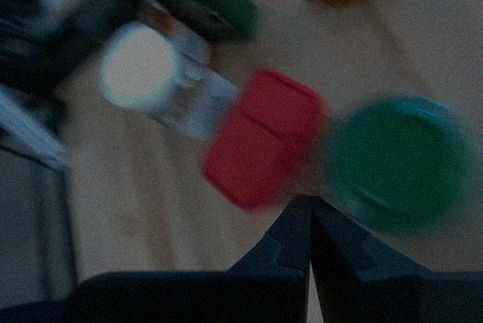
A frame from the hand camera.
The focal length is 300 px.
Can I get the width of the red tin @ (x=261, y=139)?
47 millimetres.
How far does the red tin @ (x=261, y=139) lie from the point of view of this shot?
139 millimetres.
